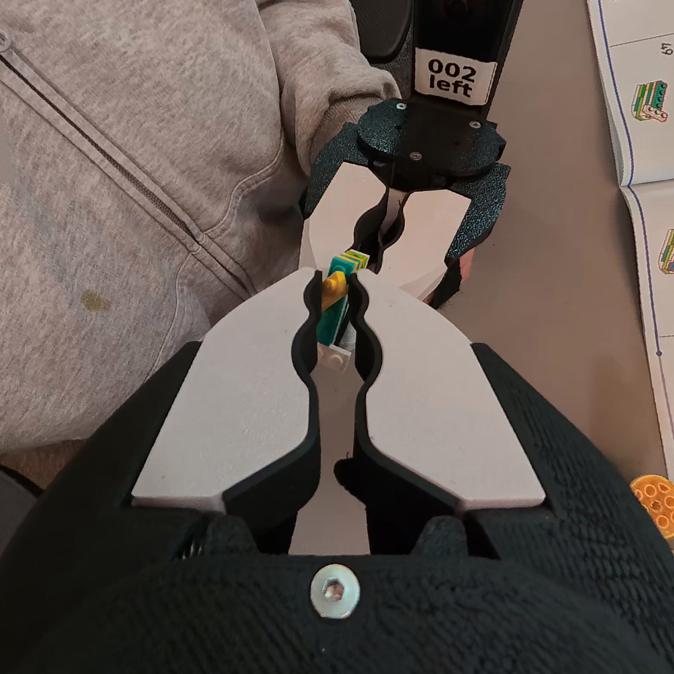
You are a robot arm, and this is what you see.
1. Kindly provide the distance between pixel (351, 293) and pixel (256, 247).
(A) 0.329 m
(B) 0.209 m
(B) 0.209 m
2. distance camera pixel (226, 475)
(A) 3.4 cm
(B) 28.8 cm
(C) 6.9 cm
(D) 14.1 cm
(C) 6.9 cm
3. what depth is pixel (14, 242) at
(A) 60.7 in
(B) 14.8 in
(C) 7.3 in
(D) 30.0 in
(C) 7.3 in
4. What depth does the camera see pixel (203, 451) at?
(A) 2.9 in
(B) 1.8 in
(A) 2.9 in
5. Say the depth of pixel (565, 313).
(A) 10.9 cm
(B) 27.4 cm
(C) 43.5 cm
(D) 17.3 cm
(B) 27.4 cm
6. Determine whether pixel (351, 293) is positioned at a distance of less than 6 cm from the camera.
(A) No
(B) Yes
(A) No
